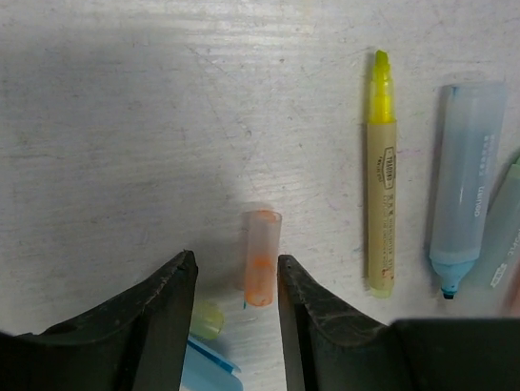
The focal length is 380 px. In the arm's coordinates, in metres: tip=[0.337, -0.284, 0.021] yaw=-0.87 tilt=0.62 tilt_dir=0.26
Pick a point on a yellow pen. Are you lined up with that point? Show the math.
Yellow pen: pixel (381, 121)
Going straight down, the gripper lands at: (230, 255)
Offset right in the image ≈ 0.057 m
Offset up in the image ≈ 0.054 m
Image right, in the arm's axes = (cos(yaw), sin(yaw)) = (cos(-0.87), sin(-0.87)) = (0.645, -0.764)
Image up, in the arm's axes = (-sin(yaw), cos(yaw)) = (0.764, 0.645)
Move = offset right * image right + offset up * image up = 0.057 * (0.645, -0.764) + 0.054 * (0.764, 0.645) = (0.078, -0.009) m
New position = tip + move = (0.337, -0.284) + (0.078, -0.009) = (0.415, -0.293) m
Distance to move = sqrt(0.078^2 + (-0.009)^2) = 0.079 m
Lined up (within 0.02 m)? 0.079 >= 0.02, so no
